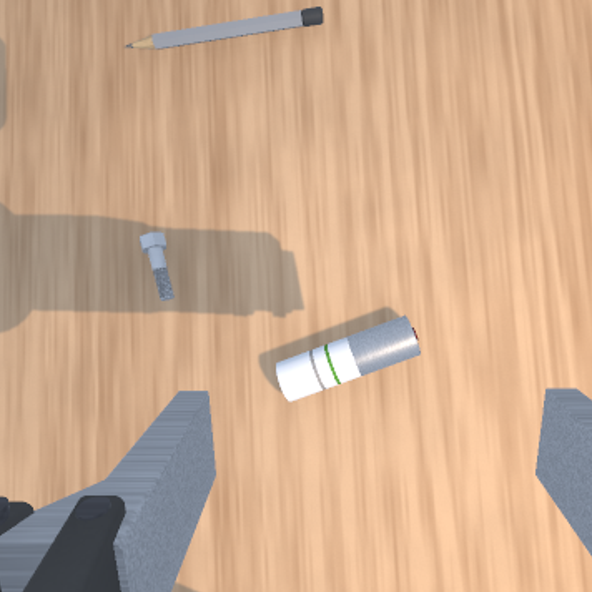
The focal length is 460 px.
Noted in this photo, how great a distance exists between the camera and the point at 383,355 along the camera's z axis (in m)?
0.22

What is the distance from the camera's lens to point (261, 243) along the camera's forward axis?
25.6cm

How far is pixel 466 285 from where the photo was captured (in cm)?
23.3

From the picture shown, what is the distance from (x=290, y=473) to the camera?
0.24 metres

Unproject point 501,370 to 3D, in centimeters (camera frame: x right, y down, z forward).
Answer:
(10.4, 3.7, 22.6)

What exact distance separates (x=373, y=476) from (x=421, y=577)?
5.4 centimetres

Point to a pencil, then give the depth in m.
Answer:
(231,29), 0.263 m

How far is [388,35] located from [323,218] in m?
0.11

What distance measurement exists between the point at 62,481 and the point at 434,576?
0.675 feet

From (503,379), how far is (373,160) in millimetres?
134

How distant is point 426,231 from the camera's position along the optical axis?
0.24 meters

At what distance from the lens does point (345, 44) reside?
258 mm

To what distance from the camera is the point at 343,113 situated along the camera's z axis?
0.835ft

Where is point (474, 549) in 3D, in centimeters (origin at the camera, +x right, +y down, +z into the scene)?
(8.8, 12.5, 22.0)

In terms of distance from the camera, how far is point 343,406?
0.24 metres

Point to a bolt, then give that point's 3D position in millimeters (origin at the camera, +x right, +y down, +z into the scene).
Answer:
(158,263), at (-74, -18, 255)

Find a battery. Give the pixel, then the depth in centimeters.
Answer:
(348,358), 22.0 centimeters
